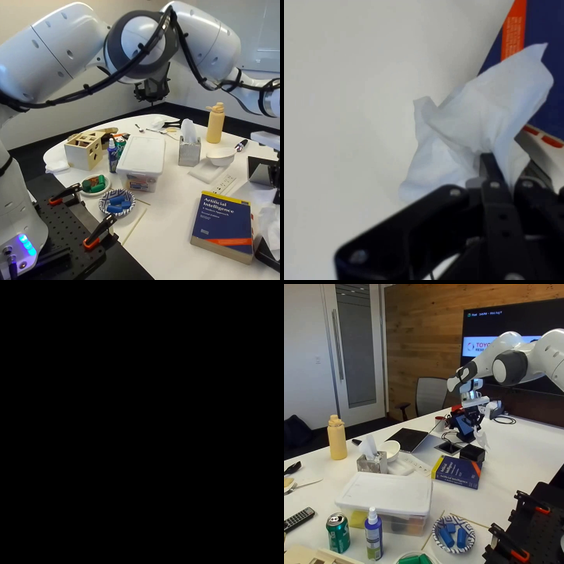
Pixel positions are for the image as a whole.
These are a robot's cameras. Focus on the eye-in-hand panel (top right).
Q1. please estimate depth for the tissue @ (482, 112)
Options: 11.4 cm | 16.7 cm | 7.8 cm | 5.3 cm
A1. 16.7 cm

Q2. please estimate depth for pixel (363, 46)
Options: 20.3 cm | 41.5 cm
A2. 41.5 cm

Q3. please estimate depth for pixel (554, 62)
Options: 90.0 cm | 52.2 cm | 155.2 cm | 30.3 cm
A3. 30.3 cm

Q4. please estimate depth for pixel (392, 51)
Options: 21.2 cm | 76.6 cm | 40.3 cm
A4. 40.3 cm

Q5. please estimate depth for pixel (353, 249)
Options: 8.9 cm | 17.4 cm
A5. 8.9 cm

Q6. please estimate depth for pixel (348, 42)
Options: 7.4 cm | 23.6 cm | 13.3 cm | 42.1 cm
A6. 42.1 cm

